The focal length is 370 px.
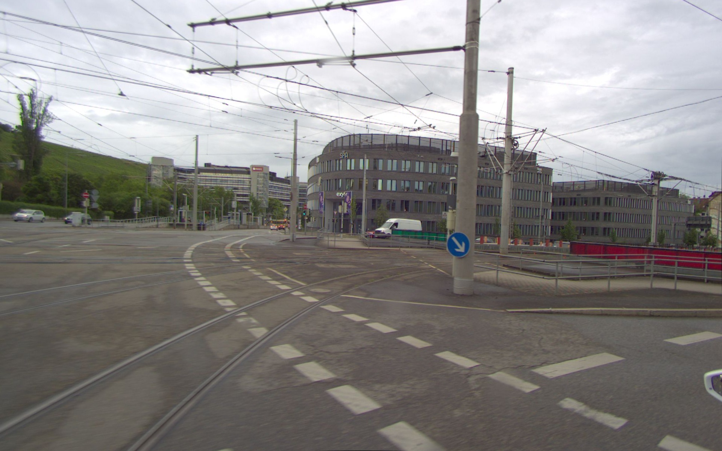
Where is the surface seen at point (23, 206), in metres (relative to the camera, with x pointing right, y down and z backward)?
(-40.88, -2.50, -44.43)

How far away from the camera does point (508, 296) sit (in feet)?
25.4

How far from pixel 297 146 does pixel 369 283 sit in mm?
20262

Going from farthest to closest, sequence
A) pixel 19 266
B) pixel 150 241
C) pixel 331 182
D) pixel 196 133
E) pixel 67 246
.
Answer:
pixel 331 182, pixel 196 133, pixel 150 241, pixel 67 246, pixel 19 266

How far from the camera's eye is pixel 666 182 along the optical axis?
31.6 meters

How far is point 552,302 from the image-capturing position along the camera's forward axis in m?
7.18

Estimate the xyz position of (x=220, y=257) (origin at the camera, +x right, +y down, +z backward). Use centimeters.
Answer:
(-404, 78, -1046)

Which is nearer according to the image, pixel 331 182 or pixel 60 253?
pixel 60 253

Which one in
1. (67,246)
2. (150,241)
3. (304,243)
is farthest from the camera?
(304,243)

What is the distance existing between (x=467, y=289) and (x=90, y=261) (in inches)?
316

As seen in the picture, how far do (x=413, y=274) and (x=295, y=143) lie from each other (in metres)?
18.5

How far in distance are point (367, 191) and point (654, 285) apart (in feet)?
192

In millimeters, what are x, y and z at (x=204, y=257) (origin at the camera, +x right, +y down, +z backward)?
(-4395, 772, -10197)

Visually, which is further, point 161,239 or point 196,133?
point 196,133

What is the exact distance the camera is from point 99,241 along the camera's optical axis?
1240cm

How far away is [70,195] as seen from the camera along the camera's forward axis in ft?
221

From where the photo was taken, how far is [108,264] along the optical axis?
711 cm

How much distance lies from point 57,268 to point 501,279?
10728 millimetres

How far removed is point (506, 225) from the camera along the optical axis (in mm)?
24210

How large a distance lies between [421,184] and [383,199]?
799cm

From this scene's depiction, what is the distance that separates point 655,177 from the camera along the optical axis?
3391 cm

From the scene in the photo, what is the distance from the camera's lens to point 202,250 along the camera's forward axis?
12124mm
